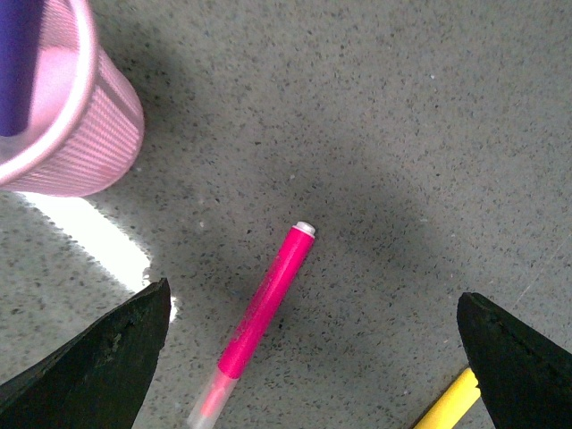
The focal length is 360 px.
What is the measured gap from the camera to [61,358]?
68 mm

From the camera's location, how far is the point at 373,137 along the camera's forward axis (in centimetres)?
22.7

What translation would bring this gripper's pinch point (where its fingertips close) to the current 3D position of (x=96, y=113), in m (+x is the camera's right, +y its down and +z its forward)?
(-0.074, -0.060, 0.023)

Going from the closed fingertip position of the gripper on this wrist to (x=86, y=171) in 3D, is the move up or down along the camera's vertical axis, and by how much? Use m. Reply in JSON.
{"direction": "up", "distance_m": 0.043}

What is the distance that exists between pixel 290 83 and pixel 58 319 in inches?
7.27

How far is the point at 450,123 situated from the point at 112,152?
20.8 cm

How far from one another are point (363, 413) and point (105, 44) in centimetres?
26.6

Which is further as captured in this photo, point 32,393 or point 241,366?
point 241,366

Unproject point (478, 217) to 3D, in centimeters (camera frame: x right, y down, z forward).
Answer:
(13.3, -0.1, 24.4)

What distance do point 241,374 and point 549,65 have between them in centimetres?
30.2

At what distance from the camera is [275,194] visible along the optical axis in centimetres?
21.3

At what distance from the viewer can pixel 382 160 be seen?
228 mm

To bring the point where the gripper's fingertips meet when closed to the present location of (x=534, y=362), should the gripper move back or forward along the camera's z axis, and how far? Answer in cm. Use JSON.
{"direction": "back", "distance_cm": 2.6}

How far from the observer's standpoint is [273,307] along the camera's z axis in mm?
203

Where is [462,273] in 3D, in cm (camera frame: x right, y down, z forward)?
(12.0, 3.7, 24.1)

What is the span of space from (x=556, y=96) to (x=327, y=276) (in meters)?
0.22

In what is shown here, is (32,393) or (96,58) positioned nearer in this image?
(32,393)

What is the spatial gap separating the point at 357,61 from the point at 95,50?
0.17 m

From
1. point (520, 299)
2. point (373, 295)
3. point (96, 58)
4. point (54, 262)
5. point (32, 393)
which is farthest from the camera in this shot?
point (520, 299)

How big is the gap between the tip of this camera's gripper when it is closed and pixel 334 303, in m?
0.13

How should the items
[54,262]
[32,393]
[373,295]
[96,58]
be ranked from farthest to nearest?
[373,295] > [54,262] > [96,58] > [32,393]

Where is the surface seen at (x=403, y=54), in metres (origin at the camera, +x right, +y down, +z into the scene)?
(0.077, -0.108, 0.232)

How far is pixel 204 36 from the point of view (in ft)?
0.67

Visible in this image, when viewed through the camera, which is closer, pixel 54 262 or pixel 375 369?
pixel 54 262

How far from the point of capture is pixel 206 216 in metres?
0.20

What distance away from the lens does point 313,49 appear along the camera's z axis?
0.22m

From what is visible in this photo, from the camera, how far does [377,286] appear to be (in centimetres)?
22.7
